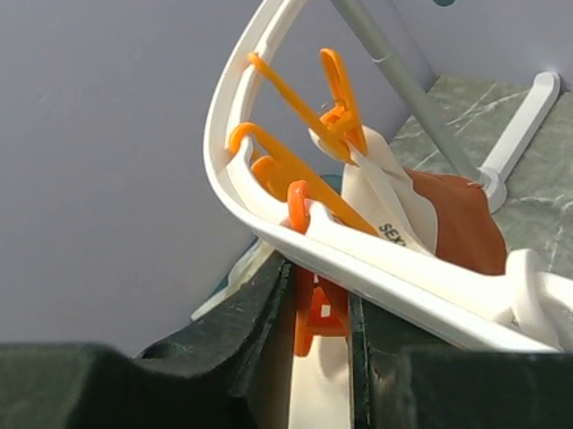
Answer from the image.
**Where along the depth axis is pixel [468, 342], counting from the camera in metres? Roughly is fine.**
0.08

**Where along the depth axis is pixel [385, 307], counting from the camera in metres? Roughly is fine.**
0.10

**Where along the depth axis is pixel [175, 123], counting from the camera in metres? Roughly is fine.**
0.67

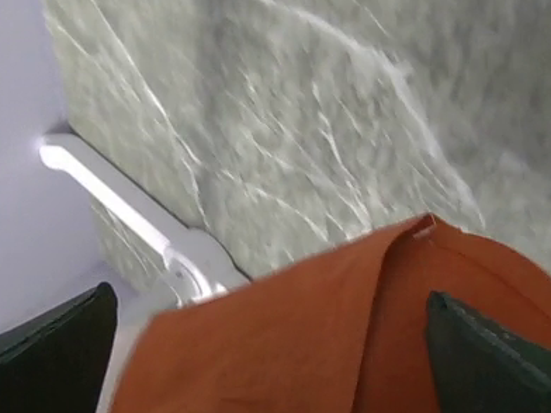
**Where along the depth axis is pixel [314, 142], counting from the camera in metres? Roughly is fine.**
0.28

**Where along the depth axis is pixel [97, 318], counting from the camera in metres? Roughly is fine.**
0.14

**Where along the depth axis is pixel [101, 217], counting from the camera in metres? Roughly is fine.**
0.58

